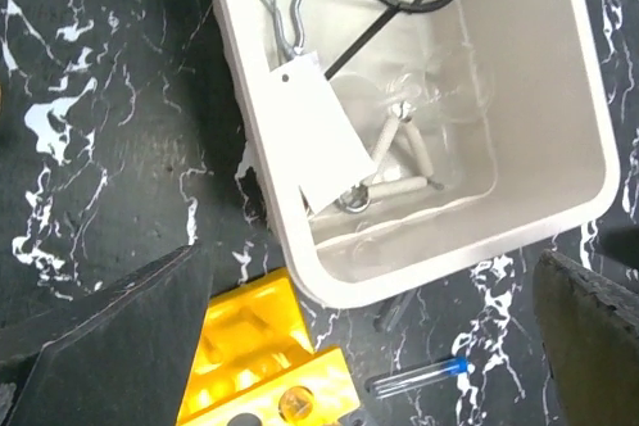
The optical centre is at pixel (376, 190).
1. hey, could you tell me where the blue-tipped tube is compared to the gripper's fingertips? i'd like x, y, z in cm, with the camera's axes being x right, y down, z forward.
(3.9, 13.0, 29.2)
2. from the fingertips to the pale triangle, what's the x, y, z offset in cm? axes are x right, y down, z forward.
(2.4, -3.7, 29.3)
